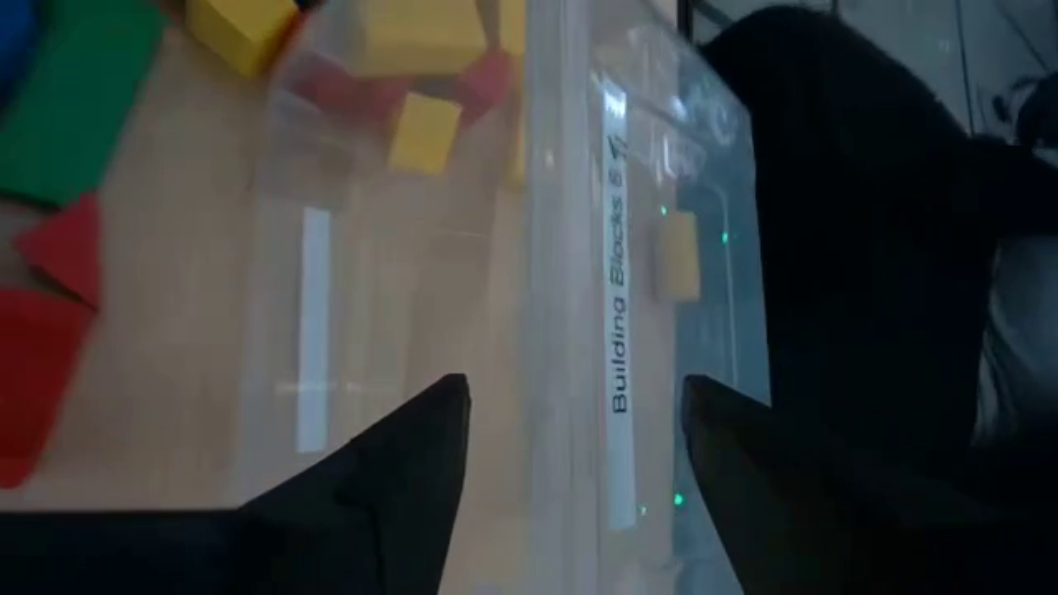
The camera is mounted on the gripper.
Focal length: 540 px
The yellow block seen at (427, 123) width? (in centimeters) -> 3.3
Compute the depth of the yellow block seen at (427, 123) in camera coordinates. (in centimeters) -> 28.7
